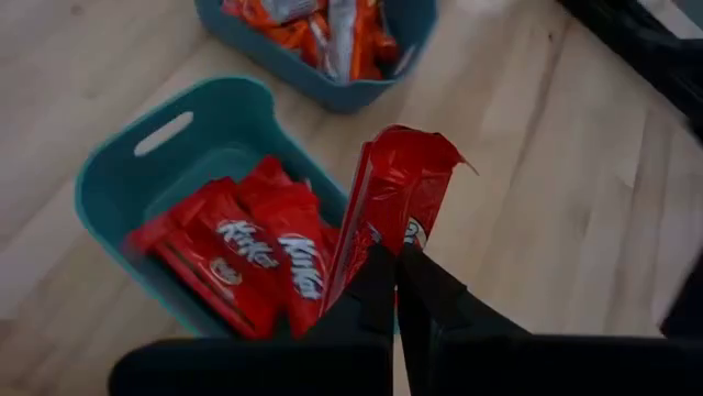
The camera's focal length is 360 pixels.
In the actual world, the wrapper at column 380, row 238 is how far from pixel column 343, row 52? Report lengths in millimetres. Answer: 170
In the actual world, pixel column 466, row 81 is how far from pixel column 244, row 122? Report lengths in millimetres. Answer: 210
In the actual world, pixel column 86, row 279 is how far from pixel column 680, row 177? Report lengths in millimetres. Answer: 560
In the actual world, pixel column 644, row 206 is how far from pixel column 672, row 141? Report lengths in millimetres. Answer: 118
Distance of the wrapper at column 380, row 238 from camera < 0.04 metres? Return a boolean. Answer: False
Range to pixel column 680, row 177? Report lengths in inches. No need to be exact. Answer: 16
